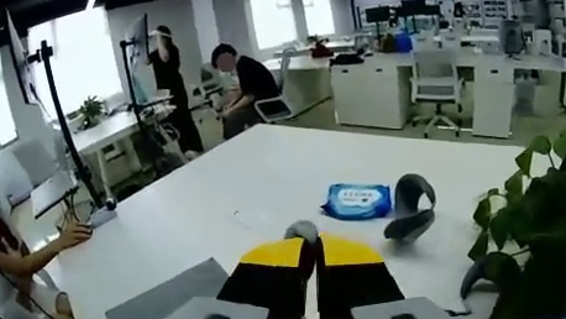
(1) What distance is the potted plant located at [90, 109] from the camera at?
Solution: 239.0 cm
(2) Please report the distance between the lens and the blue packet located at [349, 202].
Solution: 63.9 cm
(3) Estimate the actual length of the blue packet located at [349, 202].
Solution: 16.4 cm
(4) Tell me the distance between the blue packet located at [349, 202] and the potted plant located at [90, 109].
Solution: 324.1 cm
